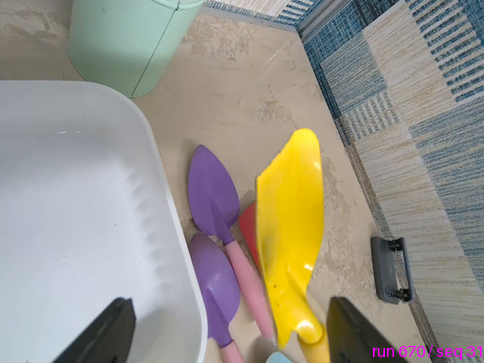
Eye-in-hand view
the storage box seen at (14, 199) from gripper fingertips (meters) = 0.220
